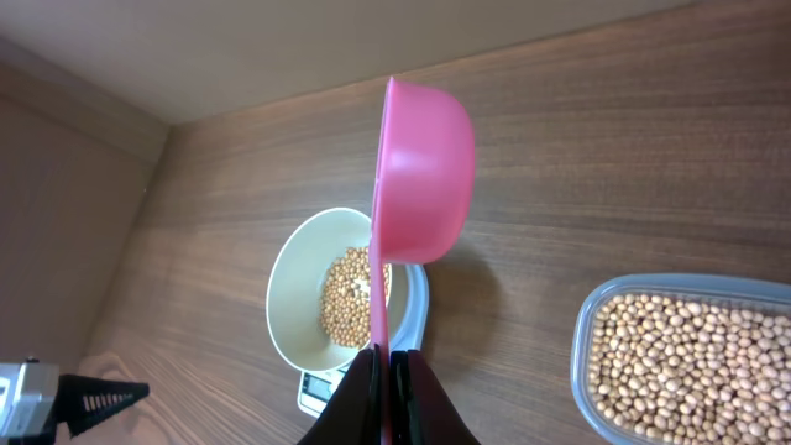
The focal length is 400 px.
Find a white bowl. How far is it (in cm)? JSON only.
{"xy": [336, 229], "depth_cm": 45.1}
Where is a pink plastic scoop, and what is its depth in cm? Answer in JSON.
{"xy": [427, 140], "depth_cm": 13.1}
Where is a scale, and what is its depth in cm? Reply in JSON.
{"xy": [408, 308], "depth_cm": 41.4}
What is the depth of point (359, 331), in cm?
43.0
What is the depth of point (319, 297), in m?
0.479
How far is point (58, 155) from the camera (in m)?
0.838
